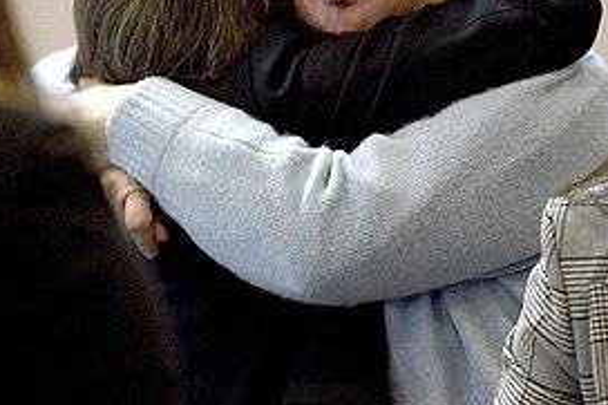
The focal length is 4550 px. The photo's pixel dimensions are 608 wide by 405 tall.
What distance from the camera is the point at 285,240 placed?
4.97 m

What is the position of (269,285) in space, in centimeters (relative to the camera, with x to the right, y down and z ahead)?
(-4, 9, 503)

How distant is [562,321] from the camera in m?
4.55

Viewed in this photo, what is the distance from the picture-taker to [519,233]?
5.11 meters

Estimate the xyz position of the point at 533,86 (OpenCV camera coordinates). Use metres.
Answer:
(0.26, -0.13, 5.18)

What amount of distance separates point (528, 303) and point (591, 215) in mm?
129

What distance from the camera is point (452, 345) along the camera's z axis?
203 inches

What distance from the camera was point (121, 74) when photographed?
5454 millimetres

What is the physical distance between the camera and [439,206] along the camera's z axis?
16.5 feet

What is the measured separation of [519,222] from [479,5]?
0.27 meters

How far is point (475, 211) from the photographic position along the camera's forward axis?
5054mm

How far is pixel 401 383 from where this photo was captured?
5.10 m

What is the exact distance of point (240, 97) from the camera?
528cm

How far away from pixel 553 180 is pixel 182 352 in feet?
1.53

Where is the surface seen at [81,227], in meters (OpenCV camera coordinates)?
(-0.14, 0.02, 2.91)

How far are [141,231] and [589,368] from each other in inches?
34.8

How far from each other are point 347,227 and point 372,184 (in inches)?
3.0
